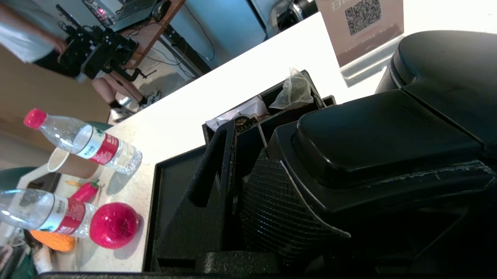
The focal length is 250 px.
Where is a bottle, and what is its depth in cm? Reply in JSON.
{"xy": [71, 134], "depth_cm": 45.5}
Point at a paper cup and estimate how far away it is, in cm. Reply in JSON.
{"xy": [66, 164], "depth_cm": 55.9}
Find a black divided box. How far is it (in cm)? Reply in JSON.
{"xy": [175, 169], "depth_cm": 49.6}
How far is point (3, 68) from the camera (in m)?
1.931
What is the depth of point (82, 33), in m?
1.172
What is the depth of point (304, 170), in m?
0.076
